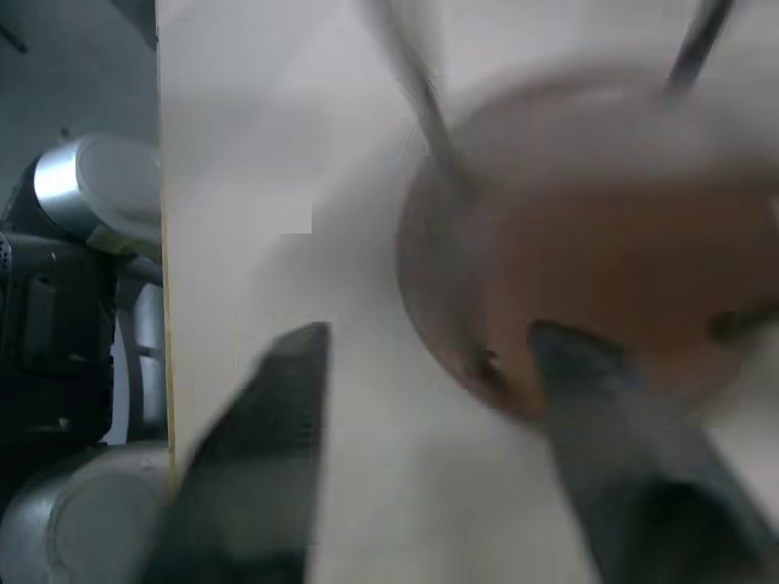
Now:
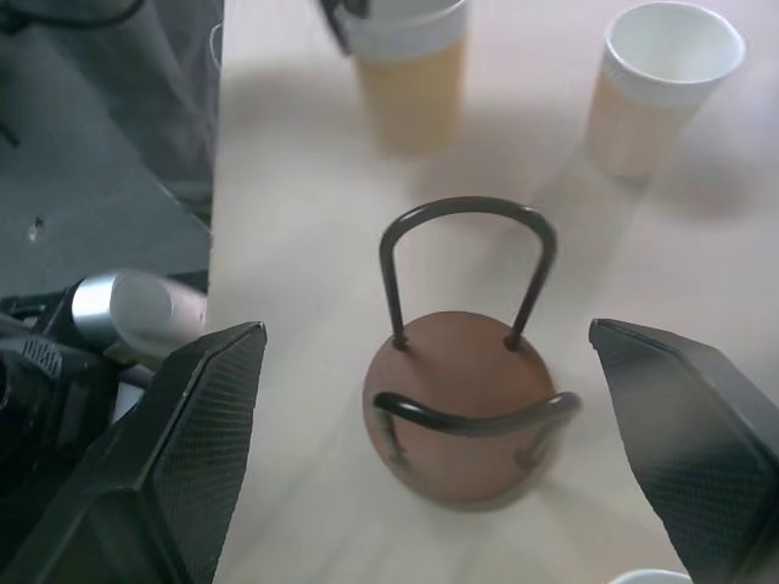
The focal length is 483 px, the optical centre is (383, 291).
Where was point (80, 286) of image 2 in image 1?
[41, 161]
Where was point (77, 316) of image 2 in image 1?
[42, 199]
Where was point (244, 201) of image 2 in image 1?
out of view
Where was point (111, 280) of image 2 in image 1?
[74, 149]
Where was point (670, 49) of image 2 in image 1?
out of view
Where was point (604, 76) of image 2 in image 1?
out of view
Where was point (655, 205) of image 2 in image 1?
out of view
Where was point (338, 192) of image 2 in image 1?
out of view
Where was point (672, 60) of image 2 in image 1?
out of view
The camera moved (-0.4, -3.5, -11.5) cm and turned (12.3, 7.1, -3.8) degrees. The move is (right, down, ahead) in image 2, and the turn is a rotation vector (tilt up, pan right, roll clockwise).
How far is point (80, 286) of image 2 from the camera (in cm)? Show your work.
Same point in image 1: (41, 161)
Lens distortion: small
With the camera's turn undone = (41, 161) rotated by (-12.3, -7.1, 3.8) degrees = (-34, 235)
Parallax in x = -34 − 80 = -114 px
Pixels from centre = -34 − 383 = -417 px
Depth = (focal length × move right − pixels from centre × move ahead) / parallax = (483 × (-0.4) − (-417) × (-11.5)) / (-114) = (-193.2 − 4795.5) / (-114) = -4988.7 / (-114) = 43.8 cm
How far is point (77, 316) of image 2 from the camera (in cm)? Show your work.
Same point in image 1: (42, 199)
Lens distortion: small
With the camera's turn undone = (42, 199) rotated by (-12.3, -7.1, 3.8) degrees = (-43, 274)
Parallax in x = -43 − 77 = -120 px
Pixels from centre = -43 − 383 = -426 px
Depth = (focal length × move right − pixels from centre × move ahead) / parallax = (483 × (-0.4) − (-426) × (-11.5)) / (-120) = (-193.2 − 4899) / (-120) = -5092.2 / (-120) = 42.4 cm
